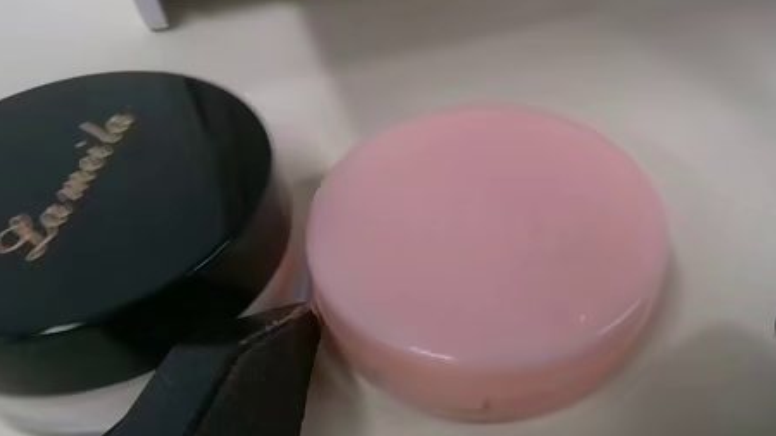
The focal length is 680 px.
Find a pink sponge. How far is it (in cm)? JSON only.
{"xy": [487, 257], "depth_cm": 9.2}
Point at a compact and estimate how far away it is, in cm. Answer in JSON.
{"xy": [80, 221], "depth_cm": 8.8}
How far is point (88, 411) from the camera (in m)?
0.091
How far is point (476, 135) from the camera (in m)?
0.108
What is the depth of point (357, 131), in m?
0.144
